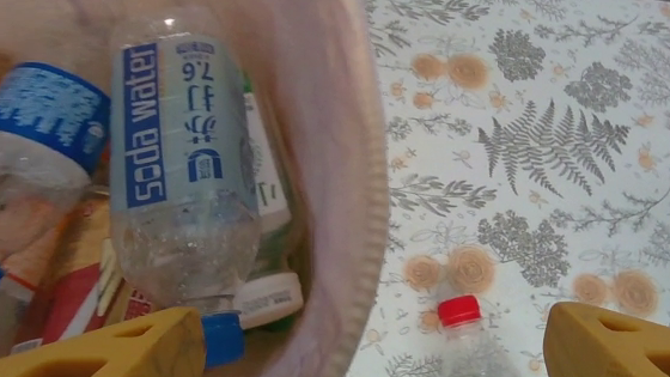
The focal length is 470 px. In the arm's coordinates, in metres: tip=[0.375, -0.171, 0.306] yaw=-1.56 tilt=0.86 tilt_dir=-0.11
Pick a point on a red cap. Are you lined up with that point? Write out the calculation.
Red cap: at (461, 309)
Going straight down, the gripper lands at: (372, 329)
Error right in the picture ≈ 0.098 m
Error up in the picture ≈ 0.027 m
Picture right, in the arm's axes = (cos(yaw), sin(yaw)) = (cos(-1.56), sin(-1.56)) = (0.011, -1.000)
Picture up, in the arm's axes = (-sin(yaw), cos(yaw)) = (1.000, 0.011)
Move = error right × picture right + error up × picture up = 0.098 × (0.011, -1.000) + 0.027 × (1.000, 0.011) = (0.028, -0.098) m
Goal = tip + move = (0.375, -0.171) + (0.028, -0.098) = (0.403, -0.269) m
Distance to move = √(0.028² + (-0.098)²) = 0.102 m
Lined up (within 0.02 m)? 0.102 ≥ 0.02, so no
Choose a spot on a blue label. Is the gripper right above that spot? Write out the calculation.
Blue label: at (43, 104)
Going straight down, the gripper lands at: (372, 329)
Error right in the picture ≈ -0.144 m
Error up in the picture ≈ 0.108 m
Picture right, in the arm's axes = (cos(yaw), sin(yaw)) = (cos(-1.56), sin(-1.56)) = (0.011, -1.000)
Picture up, in the arm's axes = (-sin(yaw), cos(yaw)) = (1.000, 0.011)
Move = error right × picture right + error up × picture up = -0.144 × (0.011, -1.000) + 0.108 × (1.000, 0.011) = (0.106, 0.145) m
Goal = tip + move = (0.375, -0.171) + (0.106, 0.145) = (0.481, -0.026) m
Distance to move = √(0.106² + 0.145²) = 0.180 m
Lined up (within 0.02 m)? 0.180 ≥ 0.02, so no
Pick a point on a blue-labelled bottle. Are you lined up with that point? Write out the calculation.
Blue-labelled bottle: at (182, 182)
Going straight down, the gripper lands at: (372, 329)
Error right in the picture ≈ -0.065 m
Error up in the picture ≈ 0.059 m
Picture right, in the arm's axes = (cos(yaw), sin(yaw)) = (cos(-1.56), sin(-1.56)) = (0.011, -1.000)
Picture up, in the arm's axes = (-sin(yaw), cos(yaw)) = (1.000, 0.011)
Move = error right × picture right + error up × picture up = -0.065 × (0.011, -1.000) + 0.059 × (1.000, 0.011) = (0.058, 0.066) m
Goal = tip + move = (0.375, -0.171) + (0.058, 0.066) = (0.433, -0.105) m
Distance to move = √(0.058² + 0.066²) = 0.088 m
Lined up (within 0.02 m)? 0.088 ≥ 0.02, so no
